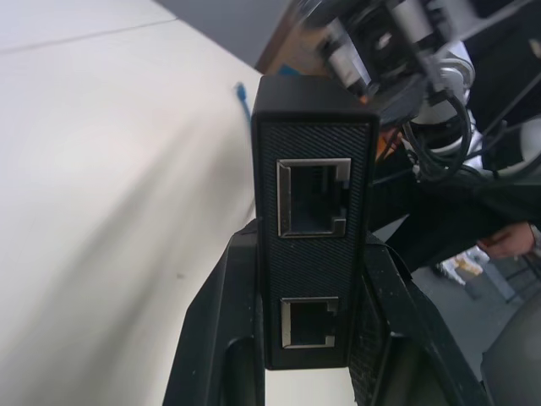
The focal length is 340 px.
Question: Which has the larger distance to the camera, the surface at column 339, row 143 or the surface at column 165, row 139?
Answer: The surface at column 165, row 139.

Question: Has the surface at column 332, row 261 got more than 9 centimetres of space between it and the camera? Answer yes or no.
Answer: No.

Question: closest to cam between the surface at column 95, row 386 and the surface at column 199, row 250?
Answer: The surface at column 95, row 386.

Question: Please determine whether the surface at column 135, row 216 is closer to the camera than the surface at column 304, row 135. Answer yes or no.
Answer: No.

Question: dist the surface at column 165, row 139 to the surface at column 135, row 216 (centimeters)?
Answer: ~10.8 centimetres.

